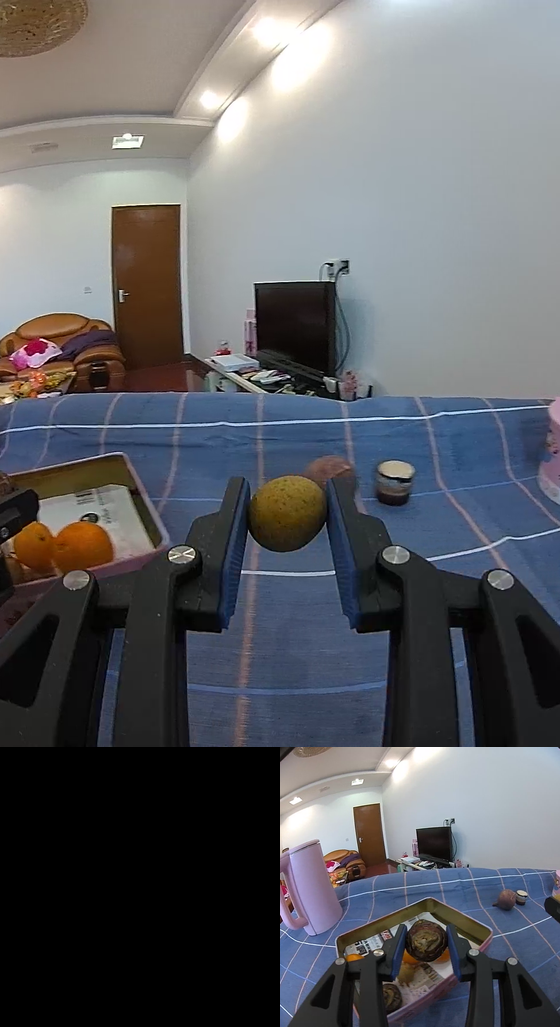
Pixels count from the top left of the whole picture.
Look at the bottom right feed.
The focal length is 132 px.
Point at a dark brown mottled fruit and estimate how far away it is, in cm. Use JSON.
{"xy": [426, 941], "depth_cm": 9.9}
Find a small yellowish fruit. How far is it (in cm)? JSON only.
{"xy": [406, 975], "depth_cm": 14.6}
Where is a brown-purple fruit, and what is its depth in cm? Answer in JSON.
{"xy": [505, 899], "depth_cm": 26.2}
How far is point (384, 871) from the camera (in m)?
3.298
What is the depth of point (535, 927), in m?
0.204
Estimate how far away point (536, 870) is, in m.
0.348
